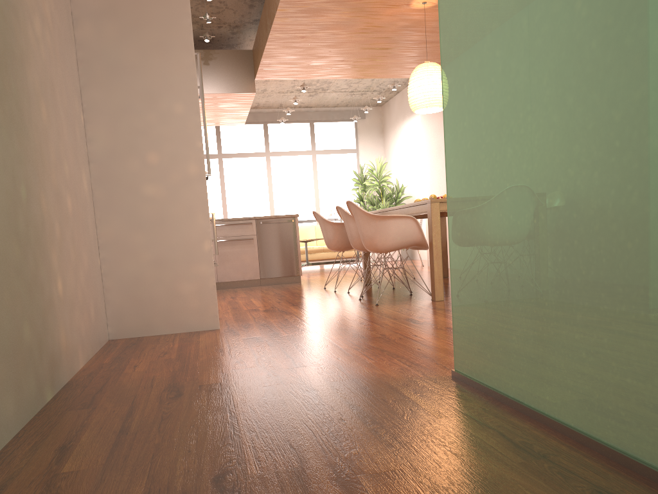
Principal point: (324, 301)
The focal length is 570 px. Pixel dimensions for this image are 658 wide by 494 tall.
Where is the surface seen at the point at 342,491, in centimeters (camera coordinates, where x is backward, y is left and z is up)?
(-128, -4, -43)

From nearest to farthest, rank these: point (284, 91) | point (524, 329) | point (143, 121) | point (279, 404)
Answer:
1. point (524, 329)
2. point (279, 404)
3. point (143, 121)
4. point (284, 91)

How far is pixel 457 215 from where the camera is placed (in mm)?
2048

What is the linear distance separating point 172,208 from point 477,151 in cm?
240

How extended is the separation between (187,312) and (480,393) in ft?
7.81

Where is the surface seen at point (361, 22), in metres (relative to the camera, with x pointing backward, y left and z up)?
(-5.98, -0.39, 2.95)

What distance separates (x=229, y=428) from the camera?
1768mm

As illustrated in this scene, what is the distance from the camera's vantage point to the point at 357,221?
4715mm

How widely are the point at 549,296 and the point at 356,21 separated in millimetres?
5299

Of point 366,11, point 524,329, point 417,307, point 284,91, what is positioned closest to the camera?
point 524,329

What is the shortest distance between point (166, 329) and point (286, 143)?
9297mm

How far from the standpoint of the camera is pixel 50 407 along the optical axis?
85.2 inches

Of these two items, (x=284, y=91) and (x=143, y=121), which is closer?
(x=143, y=121)

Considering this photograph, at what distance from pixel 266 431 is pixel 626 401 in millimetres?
977

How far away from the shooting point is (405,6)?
5.65m

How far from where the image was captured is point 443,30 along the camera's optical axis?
2.03 m

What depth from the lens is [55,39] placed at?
9.79 feet

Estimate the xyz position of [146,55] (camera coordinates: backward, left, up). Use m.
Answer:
(-3.61, 1.13, 1.57)

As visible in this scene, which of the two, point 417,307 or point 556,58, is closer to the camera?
point 556,58

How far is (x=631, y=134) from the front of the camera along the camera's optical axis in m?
1.21

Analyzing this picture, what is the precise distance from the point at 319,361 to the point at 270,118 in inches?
414

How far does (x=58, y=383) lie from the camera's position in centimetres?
243
